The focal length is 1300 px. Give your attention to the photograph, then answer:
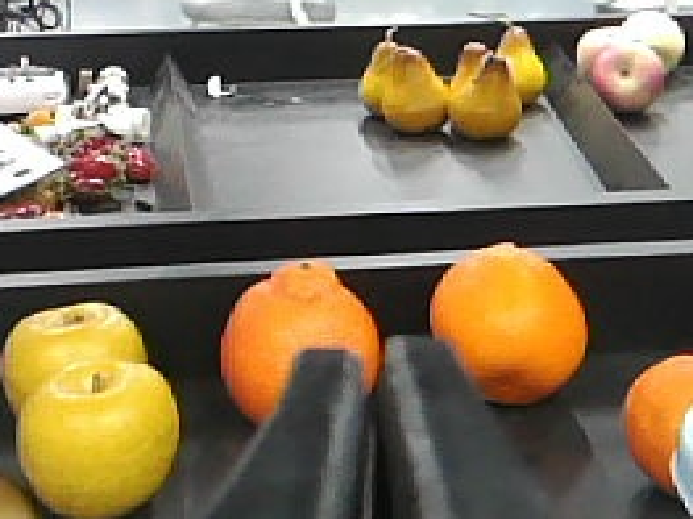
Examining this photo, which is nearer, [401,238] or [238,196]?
[401,238]

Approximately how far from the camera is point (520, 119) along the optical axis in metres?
1.32

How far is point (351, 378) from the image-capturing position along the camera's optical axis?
0.359 ft

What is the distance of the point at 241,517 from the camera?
0.09 m

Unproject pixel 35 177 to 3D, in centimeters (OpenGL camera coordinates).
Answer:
(-26.0, 6.9, -109.8)

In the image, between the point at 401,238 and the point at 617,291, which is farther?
the point at 401,238

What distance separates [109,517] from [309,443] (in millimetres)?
605

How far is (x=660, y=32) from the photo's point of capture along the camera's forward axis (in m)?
1.54

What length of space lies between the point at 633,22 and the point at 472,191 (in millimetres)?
487

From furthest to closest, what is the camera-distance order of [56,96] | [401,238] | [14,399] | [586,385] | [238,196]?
[56,96] → [238,196] → [401,238] → [586,385] → [14,399]

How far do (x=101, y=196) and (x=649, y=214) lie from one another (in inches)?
19.28

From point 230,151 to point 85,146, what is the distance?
0.15 meters

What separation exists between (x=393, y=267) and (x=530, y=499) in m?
0.74

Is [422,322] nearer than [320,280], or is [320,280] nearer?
[320,280]

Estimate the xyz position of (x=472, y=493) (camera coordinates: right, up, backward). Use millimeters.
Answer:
(9, -16, -90)

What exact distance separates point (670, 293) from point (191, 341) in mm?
313

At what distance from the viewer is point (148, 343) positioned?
0.84m

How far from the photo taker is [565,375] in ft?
2.56

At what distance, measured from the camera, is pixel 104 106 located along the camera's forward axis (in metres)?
1.34

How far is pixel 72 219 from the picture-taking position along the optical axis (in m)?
0.92

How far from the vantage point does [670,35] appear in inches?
60.79

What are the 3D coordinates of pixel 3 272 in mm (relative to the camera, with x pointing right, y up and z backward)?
(-237, -8, -919)

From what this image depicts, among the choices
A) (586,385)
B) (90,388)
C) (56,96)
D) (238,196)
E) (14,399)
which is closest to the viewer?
(90,388)
